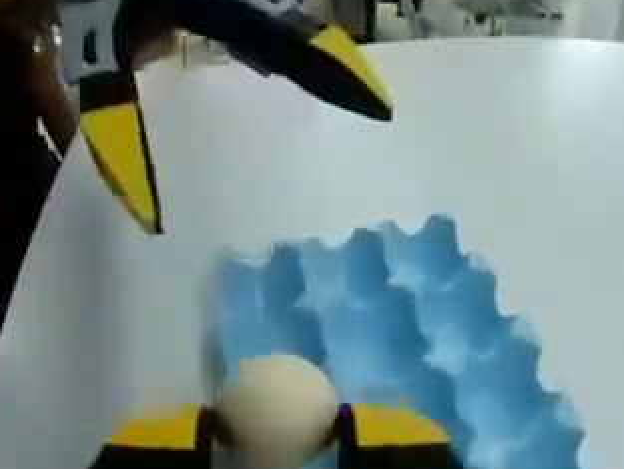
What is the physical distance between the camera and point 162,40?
204mm

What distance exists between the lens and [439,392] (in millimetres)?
161

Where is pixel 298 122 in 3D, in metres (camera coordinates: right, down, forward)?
(-0.013, -0.108, 0.397)

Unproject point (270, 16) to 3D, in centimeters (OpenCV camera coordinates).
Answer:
(-1.7, -9.7, 17.0)

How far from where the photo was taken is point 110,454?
0.072 meters

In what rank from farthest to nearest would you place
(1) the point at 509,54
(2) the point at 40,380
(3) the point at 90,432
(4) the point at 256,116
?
(1) the point at 509,54 > (4) the point at 256,116 > (2) the point at 40,380 > (3) the point at 90,432

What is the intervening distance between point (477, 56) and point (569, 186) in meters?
0.302

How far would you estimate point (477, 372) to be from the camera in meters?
0.173

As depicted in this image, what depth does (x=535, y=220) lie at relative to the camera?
279 millimetres

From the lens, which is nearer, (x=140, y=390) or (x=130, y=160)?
(x=130, y=160)

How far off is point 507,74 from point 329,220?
0.363 metres

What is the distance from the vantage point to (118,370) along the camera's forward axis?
20.7 centimetres

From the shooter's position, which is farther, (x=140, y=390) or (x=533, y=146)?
(x=533, y=146)

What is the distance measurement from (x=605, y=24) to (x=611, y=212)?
3.076 meters

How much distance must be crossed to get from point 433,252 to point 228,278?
4.62 inches

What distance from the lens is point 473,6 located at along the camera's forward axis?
5.829ft

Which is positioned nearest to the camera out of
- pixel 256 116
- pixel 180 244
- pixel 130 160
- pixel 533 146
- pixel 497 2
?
pixel 130 160

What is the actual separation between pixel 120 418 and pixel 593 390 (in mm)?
251

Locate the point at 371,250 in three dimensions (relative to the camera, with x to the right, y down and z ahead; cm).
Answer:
(3.3, 0.9, 23.1)

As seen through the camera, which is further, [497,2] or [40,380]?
[497,2]

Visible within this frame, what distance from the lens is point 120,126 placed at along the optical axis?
13.0cm

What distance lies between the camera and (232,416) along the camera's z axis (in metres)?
0.103

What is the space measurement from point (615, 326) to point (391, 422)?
0.201 metres
